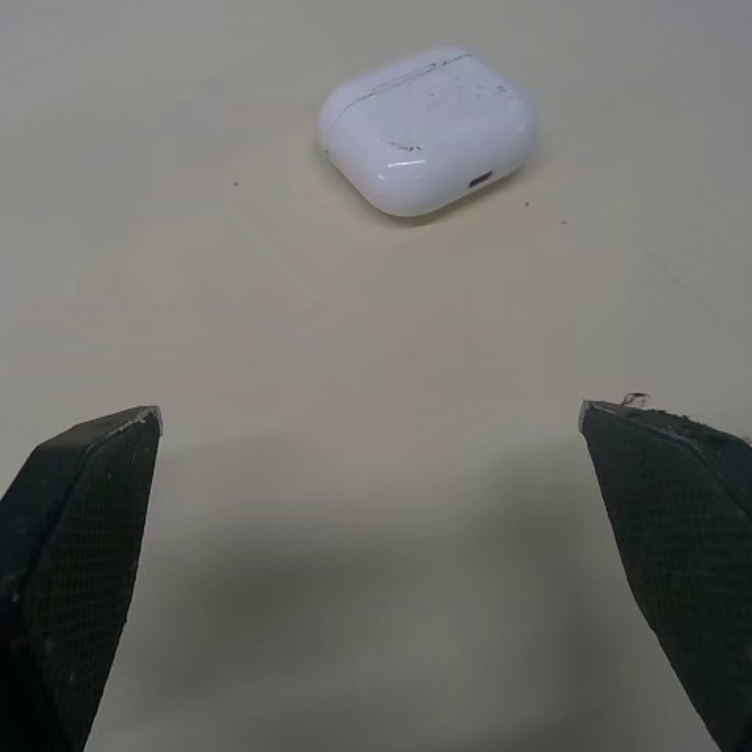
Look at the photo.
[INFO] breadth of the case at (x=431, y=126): 49 mm
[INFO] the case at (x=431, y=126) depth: 151 mm
